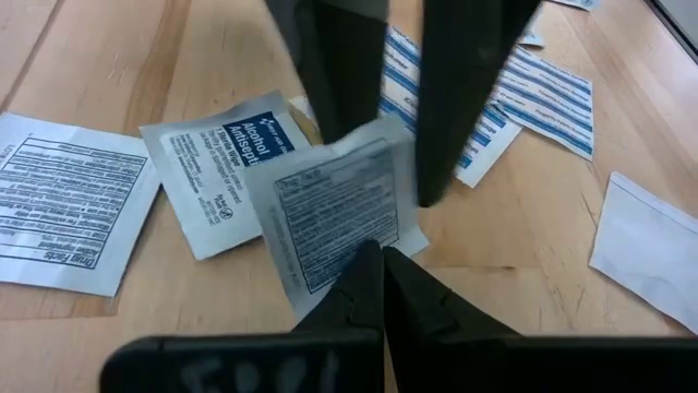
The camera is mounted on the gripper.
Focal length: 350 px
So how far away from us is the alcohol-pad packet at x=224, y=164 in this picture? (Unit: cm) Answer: I'd say 11.7 centimeters.
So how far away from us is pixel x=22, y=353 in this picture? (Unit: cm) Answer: I'd say 8.2 centimeters.
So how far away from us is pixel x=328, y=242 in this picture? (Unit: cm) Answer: I'd say 10.0 centimeters.
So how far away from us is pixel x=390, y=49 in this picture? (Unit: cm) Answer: I'd say 16.5 centimeters.
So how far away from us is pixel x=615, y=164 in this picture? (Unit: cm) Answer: I'd say 16.6 centimeters.
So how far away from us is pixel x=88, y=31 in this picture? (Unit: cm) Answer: I'd say 13.0 centimeters.
